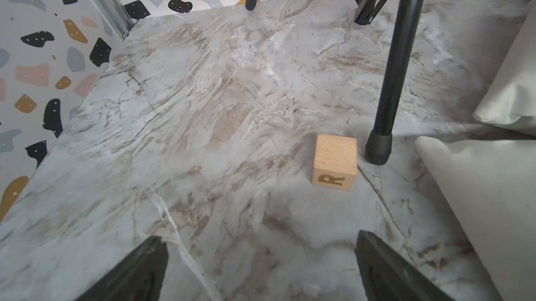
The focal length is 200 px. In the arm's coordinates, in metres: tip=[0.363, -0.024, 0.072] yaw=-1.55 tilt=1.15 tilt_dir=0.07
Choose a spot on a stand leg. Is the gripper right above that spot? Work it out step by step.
Stand leg: pixel (379, 145)
Spot straight below the gripper: (272, 264)
Offset right in the image ≈ 0.087 m
Offset up in the image ≈ 0.067 m
Image right, in the arm's axes = (cos(yaw), sin(yaw)) = (cos(-1.55), sin(-1.55)) = (0.021, -1.000)
Image up, in the arm's axes = (-sin(yaw), cos(yaw)) = (1.000, 0.021)
Move = offset right · image right + offset up · image up = 0.087 · (0.021, -1.000) + 0.067 · (1.000, 0.021) = (0.069, -0.086) m
Target = tip + move = (0.363, -0.024) + (0.069, -0.086) = (0.432, -0.110) m
Length of the move = √(0.069² + (-0.086)²) = 0.110 m
Lined up (within 0.02 m)? 0.110 ≥ 0.02, so no
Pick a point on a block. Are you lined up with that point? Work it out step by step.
Block: pixel (336, 149)
Spot straight below the gripper: (272, 264)
Offset right in the image ≈ 0.053 m
Offset up in the image ≈ 0.064 m
Image right, in the arm's axes = (cos(yaw), sin(yaw)) = (cos(-1.55), sin(-1.55)) = (0.021, -1.000)
Image up, in the arm's axes = (-sin(yaw), cos(yaw)) = (1.000, 0.021)
Move = offset right · image right + offset up · image up = 0.053 · (0.021, -1.000) + 0.064 · (1.000, 0.021) = (0.065, -0.052) m
Target = tip + move = (0.363, -0.024) + (0.065, -0.052) = (0.428, -0.076) m
Length of the move = √(0.065² + (-0.052)²) = 0.083 m
Lined up (within 0.02 m)? 0.083 ≥ 0.02, so no
